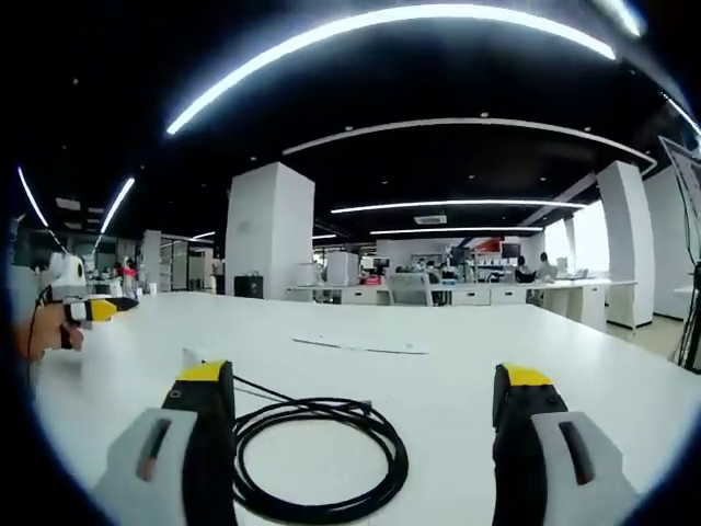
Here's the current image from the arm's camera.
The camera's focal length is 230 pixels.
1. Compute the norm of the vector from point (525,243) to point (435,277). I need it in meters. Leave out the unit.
4.05
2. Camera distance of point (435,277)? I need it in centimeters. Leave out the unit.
298
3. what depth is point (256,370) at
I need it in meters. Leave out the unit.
0.31
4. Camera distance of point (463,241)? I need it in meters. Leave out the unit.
5.24
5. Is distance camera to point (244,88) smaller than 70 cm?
no
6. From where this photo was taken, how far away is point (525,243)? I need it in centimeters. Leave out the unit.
509
